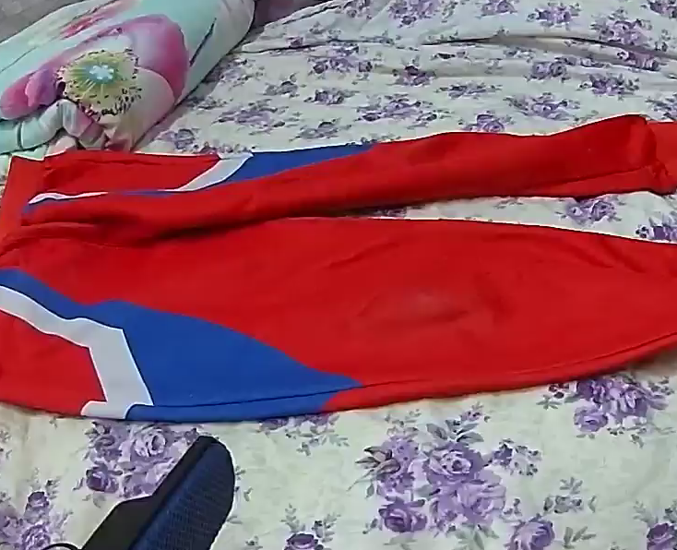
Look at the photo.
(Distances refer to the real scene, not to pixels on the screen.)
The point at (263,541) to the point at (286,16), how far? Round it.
Approx. 80 centimeters.
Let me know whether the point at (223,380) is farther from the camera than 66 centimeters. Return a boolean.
False
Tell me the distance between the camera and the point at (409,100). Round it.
Approx. 60 centimeters.
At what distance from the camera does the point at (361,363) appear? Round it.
Approx. 30 centimeters.
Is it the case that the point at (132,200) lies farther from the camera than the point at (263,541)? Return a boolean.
True
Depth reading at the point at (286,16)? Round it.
Approx. 83 centimeters.
